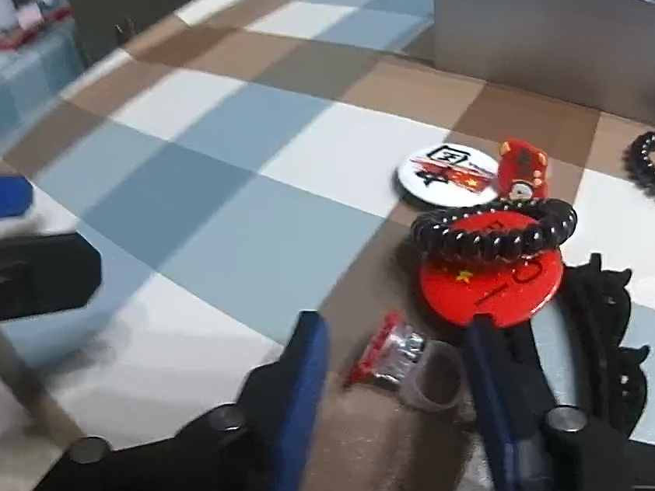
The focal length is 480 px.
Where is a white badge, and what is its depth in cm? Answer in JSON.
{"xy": [449, 172], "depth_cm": 18.8}
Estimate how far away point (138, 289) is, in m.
0.157
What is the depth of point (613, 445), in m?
0.066
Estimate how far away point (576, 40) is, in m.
0.213
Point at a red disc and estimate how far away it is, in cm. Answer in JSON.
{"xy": [488, 285], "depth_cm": 13.3}
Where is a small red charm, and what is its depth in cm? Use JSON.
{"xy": [523, 165], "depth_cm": 17.2}
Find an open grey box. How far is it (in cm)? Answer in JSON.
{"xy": [604, 52], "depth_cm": 20.9}
